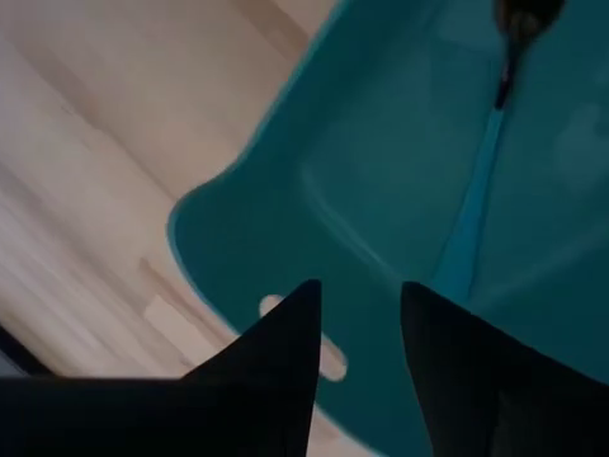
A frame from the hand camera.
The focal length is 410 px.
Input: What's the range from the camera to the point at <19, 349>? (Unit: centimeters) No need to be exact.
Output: Around 52 cm
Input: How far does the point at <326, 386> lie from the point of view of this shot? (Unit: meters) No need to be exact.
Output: Around 0.17 m
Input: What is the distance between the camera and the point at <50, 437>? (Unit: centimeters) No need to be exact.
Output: Around 4 cm
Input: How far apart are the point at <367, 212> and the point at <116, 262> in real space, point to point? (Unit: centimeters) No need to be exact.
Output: Around 22 cm
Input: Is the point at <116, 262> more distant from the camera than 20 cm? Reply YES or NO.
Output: YES
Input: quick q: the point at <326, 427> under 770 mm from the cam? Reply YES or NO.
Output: YES
